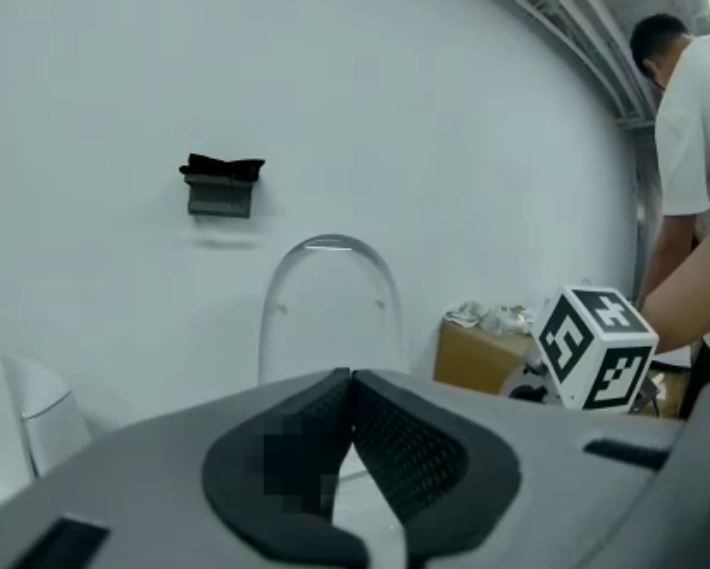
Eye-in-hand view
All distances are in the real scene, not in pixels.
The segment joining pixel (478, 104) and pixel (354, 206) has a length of 33.2 inches.
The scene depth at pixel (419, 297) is 38.3 inches.
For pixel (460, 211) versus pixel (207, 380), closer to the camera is pixel (207, 380).
